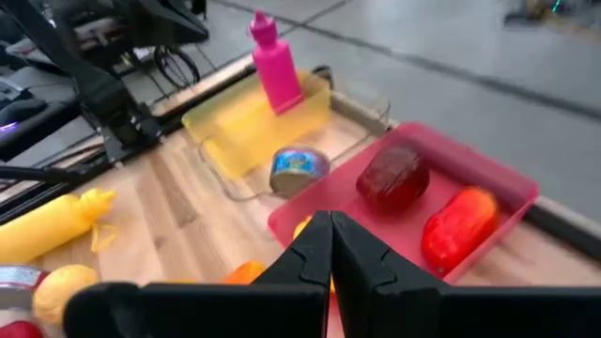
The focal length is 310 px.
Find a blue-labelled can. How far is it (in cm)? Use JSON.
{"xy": [301, 163], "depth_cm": 41.3}
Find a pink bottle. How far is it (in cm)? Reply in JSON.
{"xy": [272, 56], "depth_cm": 55.1}
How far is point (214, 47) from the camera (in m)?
3.531
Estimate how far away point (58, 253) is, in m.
0.522
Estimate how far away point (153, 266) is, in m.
0.456
